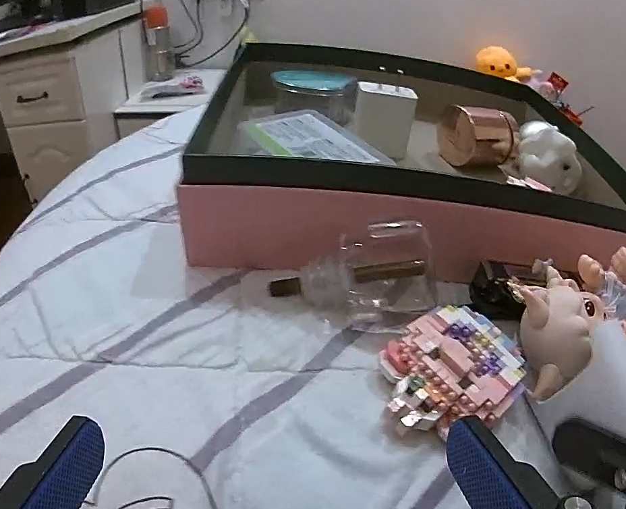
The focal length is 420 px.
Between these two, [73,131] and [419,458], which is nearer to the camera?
[419,458]

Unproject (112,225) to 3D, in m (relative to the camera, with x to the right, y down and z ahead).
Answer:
(-0.111, -0.018, 0.213)

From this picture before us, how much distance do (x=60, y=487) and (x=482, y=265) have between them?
0.196 metres

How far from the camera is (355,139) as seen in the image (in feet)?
0.789

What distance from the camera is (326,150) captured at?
226 mm

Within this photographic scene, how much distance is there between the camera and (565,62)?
3.815 ft

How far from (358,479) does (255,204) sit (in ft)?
0.386

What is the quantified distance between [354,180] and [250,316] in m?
0.073

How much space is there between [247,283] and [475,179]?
11.5 centimetres

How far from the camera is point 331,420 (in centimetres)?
14.0

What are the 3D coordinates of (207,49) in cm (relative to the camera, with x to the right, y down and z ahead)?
(-34.4, -71.7, 128.4)

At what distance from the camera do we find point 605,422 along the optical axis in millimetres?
112

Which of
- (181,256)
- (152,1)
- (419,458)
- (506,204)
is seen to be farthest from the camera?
(152,1)

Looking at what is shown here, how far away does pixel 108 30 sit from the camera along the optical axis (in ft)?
3.129

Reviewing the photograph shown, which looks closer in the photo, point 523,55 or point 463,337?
point 463,337

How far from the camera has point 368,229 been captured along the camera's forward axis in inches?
7.34

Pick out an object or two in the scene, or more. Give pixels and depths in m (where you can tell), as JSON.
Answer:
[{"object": "doll", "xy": [572, 321], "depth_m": 0.140}, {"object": "clear glass jar", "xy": [383, 274]}, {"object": "white plug adapter", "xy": [612, 389], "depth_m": 0.115}, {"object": "pink brick model", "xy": [450, 368], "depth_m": 0.140}, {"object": "pink box", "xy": [349, 223], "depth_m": 0.185}]

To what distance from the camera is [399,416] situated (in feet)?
0.441
